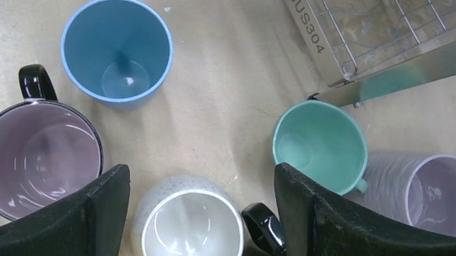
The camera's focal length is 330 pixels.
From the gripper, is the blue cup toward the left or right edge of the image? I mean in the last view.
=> left
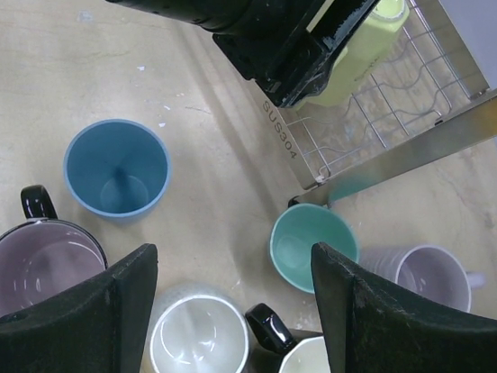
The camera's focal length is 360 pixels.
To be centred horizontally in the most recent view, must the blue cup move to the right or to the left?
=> right
